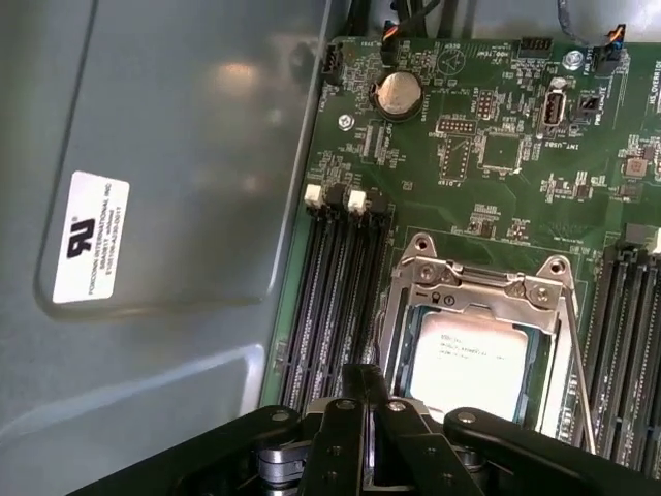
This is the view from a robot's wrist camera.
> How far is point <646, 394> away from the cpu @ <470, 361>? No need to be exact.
64 mm
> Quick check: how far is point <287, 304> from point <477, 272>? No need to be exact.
88 mm
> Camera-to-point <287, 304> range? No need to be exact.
196 mm
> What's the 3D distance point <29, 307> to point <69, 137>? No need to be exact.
37 mm
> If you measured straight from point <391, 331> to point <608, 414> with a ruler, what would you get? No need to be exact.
88 mm
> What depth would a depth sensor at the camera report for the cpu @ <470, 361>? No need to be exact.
166 mm
